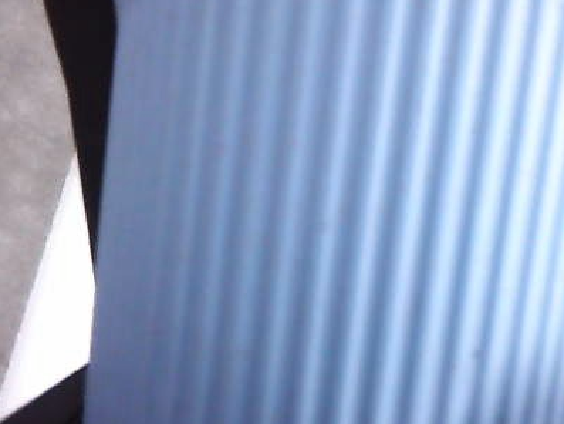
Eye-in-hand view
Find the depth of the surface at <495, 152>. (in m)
0.062 m
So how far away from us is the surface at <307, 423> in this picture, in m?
0.063 m
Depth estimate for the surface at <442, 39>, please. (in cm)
6.0 cm
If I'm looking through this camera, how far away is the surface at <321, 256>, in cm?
6.2 cm
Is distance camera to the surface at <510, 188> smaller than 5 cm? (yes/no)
No
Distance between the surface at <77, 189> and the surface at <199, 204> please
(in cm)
29.0 cm
